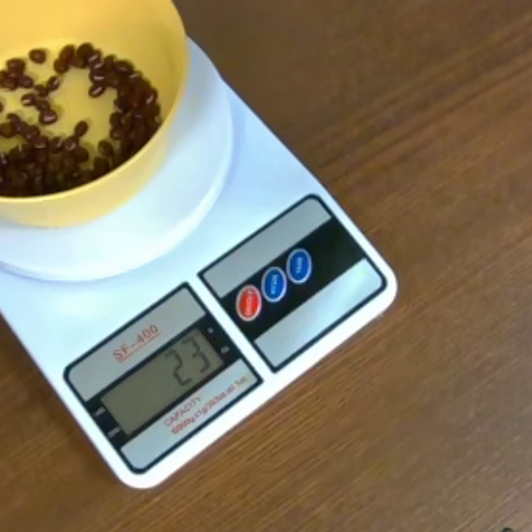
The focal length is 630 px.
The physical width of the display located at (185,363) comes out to 2.1 centimeters.
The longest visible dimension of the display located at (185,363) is 5.2 centimeters.
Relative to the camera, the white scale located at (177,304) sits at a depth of 27.6 centimeters.
